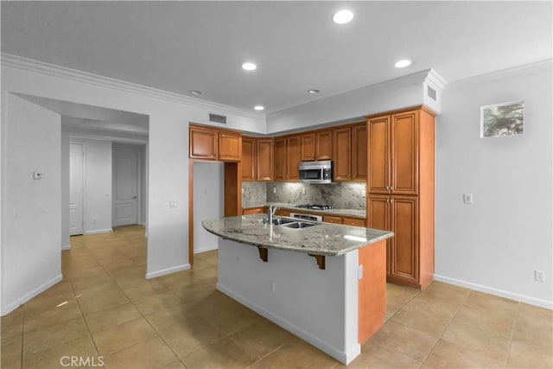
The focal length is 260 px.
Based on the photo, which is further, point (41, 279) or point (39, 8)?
point (41, 279)

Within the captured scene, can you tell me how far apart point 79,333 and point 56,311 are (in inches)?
27.8

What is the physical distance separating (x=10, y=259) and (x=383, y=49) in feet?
15.5

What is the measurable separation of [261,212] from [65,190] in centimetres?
433

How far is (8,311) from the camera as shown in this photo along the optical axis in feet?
9.57

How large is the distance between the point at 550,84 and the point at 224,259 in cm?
442

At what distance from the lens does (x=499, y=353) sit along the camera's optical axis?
87.8 inches

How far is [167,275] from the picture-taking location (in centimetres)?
415

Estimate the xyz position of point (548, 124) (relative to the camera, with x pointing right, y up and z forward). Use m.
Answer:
(3.13, 0.70, 3.03)

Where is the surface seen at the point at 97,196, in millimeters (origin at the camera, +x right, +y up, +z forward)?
(-4830, -326, 7086)

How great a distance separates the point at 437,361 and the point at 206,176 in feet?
15.3

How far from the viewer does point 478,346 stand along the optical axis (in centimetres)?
233

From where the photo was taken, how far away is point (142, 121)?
419cm

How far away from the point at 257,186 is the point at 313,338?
4.18 metres

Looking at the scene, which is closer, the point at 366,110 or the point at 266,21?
the point at 266,21

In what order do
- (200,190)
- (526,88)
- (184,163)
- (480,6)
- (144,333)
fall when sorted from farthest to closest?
(200,190), (184,163), (526,88), (144,333), (480,6)

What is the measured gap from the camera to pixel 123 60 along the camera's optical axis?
2.94 meters

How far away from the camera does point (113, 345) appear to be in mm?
2363

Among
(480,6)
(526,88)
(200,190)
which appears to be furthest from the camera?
(200,190)

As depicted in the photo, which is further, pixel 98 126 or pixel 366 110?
pixel 98 126

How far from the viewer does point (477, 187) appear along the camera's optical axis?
11.5 ft

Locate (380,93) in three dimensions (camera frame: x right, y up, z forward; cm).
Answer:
(147, 128, 372)

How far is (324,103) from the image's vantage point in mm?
4457
